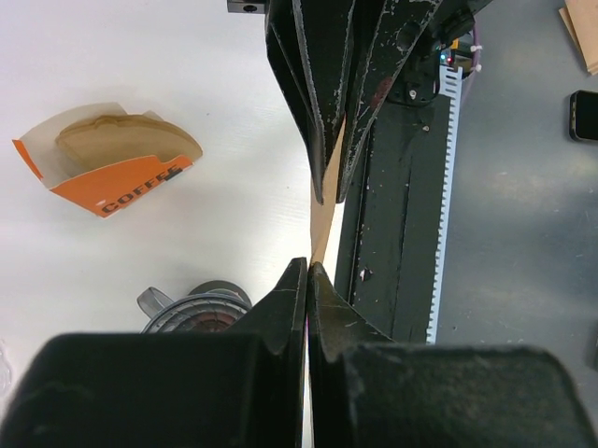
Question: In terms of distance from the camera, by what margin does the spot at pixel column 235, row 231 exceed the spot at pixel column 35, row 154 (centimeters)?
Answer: 15.6 cm

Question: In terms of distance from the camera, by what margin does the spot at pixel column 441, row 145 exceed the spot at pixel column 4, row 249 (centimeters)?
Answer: 11.3 cm

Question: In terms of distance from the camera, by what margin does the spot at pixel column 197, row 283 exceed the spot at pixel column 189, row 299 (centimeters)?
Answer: 19.9 cm

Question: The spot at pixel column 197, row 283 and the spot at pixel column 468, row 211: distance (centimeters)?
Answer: 39.8 cm

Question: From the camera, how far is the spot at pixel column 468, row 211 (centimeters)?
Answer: 53.9 cm

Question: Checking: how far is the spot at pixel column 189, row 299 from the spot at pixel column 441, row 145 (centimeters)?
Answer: 43.0 cm

